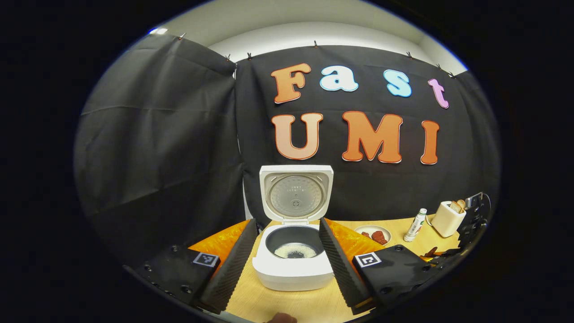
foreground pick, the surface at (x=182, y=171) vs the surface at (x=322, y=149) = surface at (x=182, y=171)
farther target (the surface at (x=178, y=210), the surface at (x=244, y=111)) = surface at (x=244, y=111)
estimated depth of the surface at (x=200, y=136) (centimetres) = 67.2
